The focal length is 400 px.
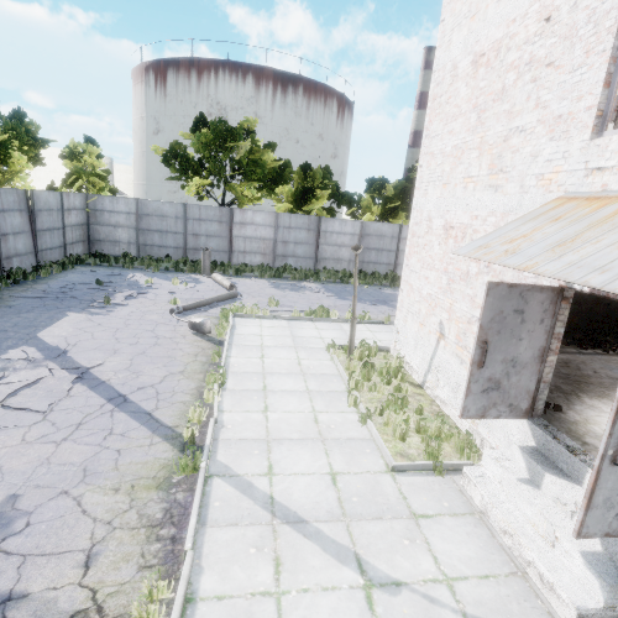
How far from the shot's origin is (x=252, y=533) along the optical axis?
16.7ft

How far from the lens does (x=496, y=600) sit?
4427mm

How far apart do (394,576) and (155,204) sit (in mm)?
25042

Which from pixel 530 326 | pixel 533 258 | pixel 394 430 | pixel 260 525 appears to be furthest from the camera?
pixel 394 430

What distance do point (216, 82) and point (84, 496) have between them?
89371 mm

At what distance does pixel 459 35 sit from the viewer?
918 cm

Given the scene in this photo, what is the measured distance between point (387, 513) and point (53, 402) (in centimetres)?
652

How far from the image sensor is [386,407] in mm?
8567

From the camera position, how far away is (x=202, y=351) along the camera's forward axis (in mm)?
11111

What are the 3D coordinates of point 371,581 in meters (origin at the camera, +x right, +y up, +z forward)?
(0.73, -3.17, 4.55)

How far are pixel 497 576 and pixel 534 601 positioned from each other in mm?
423

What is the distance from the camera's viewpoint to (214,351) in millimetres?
10668

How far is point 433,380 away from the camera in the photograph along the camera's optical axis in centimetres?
946

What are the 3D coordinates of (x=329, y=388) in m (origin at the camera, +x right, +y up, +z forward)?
(0.51, -1.92, 9.48)

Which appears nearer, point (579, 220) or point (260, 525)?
point (579, 220)

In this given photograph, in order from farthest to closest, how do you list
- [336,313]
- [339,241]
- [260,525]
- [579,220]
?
[339,241], [336,313], [260,525], [579,220]

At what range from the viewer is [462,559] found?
4.94 m

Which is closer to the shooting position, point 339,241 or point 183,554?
point 183,554

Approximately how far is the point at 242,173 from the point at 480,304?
22122 mm

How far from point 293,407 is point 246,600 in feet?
14.3

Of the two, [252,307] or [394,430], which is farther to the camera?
[252,307]

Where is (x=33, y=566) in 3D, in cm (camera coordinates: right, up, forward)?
(-303, -285, 443)

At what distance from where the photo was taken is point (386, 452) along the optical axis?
6.83 m
